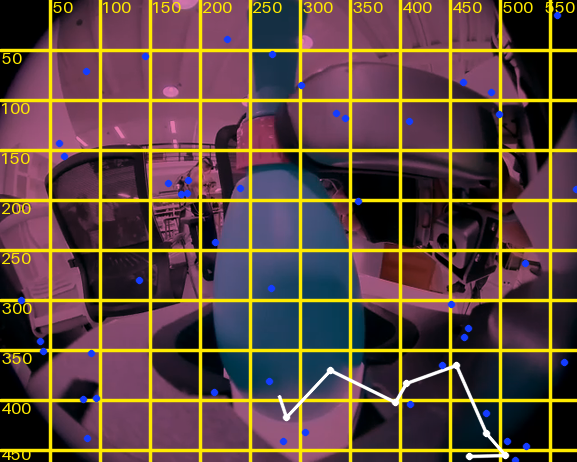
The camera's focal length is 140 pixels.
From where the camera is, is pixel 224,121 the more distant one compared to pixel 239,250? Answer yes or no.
yes
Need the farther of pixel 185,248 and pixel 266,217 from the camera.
Probably pixel 185,248.
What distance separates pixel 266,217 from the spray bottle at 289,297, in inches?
Straight line: 1.5 inches.
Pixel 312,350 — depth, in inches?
Somewhere near 1.9 inches.
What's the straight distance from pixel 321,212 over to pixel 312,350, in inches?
That's roughly 2.6 inches.
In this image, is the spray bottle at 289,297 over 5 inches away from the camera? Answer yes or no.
no
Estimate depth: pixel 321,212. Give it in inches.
2.7 inches or so.
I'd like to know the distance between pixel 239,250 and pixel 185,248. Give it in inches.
It comes to 34.5 inches.
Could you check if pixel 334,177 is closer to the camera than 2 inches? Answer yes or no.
no
